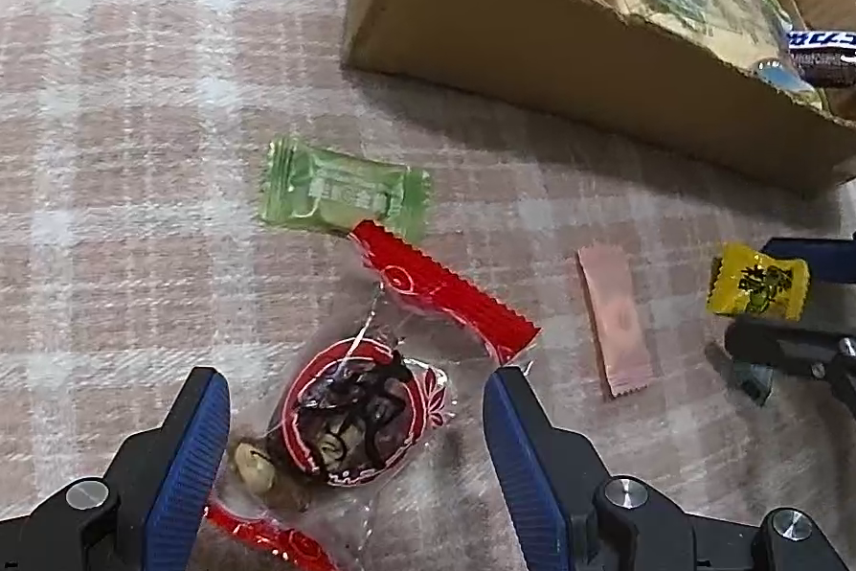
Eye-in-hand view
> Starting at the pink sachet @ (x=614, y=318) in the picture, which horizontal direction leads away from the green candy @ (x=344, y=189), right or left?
right
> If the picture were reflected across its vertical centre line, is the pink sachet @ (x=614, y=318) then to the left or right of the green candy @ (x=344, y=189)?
left
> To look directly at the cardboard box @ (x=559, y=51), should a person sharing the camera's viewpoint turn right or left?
right
